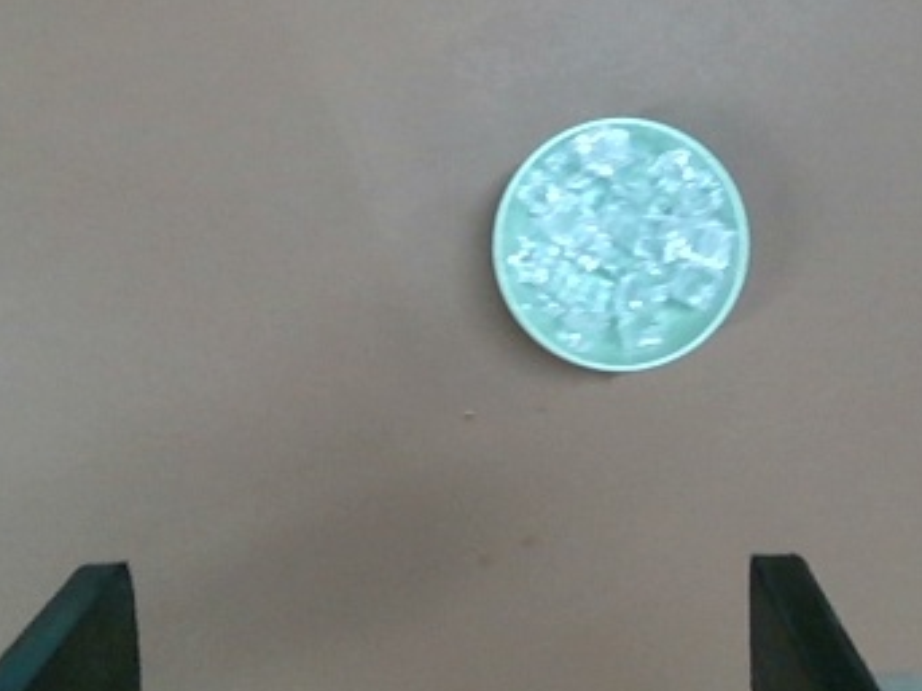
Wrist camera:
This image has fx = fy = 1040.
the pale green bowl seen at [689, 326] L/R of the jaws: Right.
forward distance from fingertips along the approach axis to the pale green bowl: 39.1 cm.
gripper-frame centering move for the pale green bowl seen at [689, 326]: Right by 10.9 cm; down by 5.5 cm.
